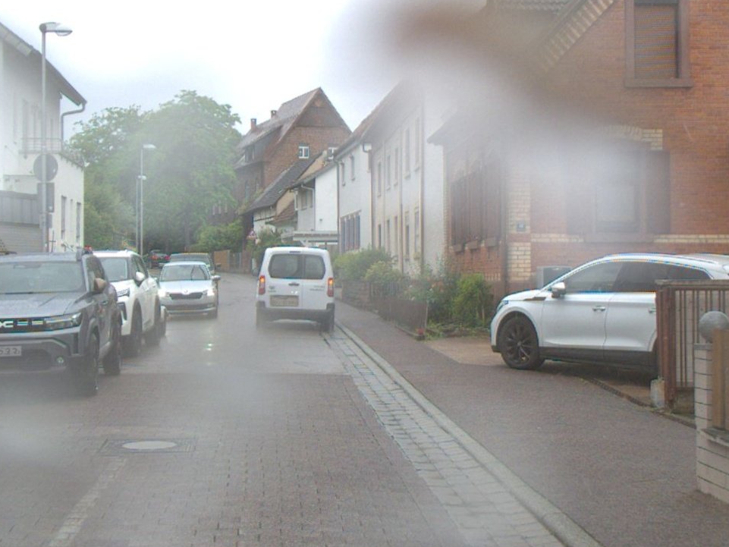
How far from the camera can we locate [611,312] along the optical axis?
1592cm

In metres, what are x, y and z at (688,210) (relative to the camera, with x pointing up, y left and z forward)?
(1.18, -6.32, 24.37)

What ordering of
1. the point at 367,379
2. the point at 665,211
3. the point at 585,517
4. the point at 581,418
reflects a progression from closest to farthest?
the point at 585,517, the point at 581,418, the point at 367,379, the point at 665,211

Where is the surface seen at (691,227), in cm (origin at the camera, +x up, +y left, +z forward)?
(85, -638, 2437)

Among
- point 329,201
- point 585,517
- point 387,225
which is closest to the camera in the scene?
point 585,517

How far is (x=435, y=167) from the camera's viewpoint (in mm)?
36746

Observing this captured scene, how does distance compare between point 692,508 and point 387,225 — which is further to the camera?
point 387,225

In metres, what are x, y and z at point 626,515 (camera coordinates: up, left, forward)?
(-1.37, -1.56, 7.43)

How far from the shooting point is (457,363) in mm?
18165

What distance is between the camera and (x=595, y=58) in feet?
79.4

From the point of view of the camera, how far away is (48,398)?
14.1 m

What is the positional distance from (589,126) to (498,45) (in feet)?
9.68

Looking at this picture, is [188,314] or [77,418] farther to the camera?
[188,314]

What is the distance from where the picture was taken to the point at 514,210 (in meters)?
24.0

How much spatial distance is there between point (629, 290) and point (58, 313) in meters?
7.21

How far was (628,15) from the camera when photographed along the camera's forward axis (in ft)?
79.6

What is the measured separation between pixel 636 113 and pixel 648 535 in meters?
18.4

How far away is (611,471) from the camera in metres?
8.91

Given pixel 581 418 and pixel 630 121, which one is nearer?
pixel 581 418

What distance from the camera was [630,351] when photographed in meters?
15.7

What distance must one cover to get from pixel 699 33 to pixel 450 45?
13062 millimetres

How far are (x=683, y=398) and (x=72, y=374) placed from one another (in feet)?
21.9

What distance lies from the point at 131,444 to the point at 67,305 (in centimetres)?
341
